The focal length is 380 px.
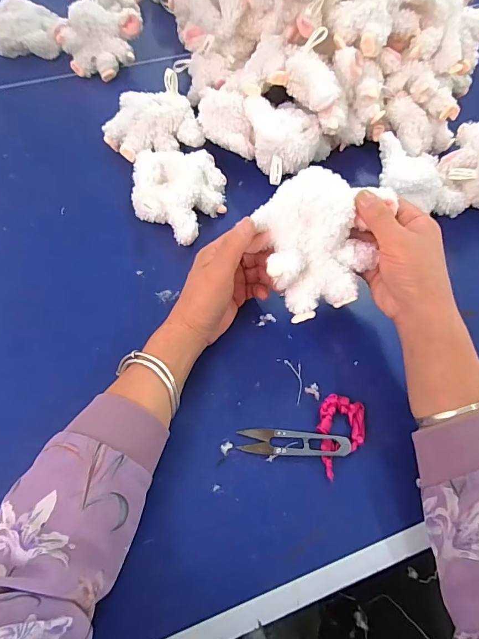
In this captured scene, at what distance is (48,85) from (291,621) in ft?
3.388

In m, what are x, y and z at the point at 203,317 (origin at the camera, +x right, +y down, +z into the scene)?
(-0.033, -0.001, 0.351)

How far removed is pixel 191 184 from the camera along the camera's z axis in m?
0.463

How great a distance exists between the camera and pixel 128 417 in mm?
311

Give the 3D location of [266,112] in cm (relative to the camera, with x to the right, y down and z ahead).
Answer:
(3.3, -25.0, 46.9)

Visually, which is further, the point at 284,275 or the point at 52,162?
the point at 52,162

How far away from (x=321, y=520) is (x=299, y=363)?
14.6 cm

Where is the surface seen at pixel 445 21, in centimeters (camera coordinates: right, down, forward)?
(25.3, -36.6, 47.3)

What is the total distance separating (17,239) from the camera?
470 millimetres

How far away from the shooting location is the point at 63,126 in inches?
22.08

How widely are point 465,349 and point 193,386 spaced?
245 millimetres

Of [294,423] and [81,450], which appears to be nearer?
[81,450]

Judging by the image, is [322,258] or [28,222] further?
[28,222]

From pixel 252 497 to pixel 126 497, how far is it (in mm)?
110

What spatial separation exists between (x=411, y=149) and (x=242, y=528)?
1.615ft

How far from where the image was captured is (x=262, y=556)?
0.314 meters

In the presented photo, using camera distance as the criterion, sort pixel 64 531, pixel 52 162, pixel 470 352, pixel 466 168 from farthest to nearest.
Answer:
pixel 52 162 → pixel 466 168 → pixel 470 352 → pixel 64 531

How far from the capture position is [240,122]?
49.4cm

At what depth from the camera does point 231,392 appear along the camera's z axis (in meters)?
0.381

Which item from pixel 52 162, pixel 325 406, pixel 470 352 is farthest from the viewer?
pixel 52 162

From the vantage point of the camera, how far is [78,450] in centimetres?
28.7

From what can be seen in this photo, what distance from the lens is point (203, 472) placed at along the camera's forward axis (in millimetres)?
344

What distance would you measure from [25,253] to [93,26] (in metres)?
0.379
